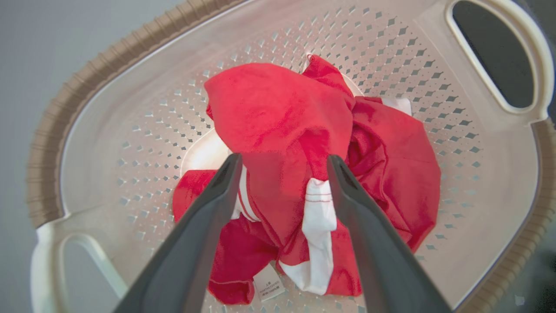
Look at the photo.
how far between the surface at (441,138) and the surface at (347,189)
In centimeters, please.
Roughly 19 cm
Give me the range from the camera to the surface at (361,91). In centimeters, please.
Roughly 26 cm
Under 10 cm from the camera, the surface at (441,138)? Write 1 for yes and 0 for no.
0
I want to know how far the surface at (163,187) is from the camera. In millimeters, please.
Roughly 192 mm
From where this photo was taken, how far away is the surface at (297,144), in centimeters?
Roughly 15 cm
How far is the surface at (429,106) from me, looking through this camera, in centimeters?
Roughly 21 cm
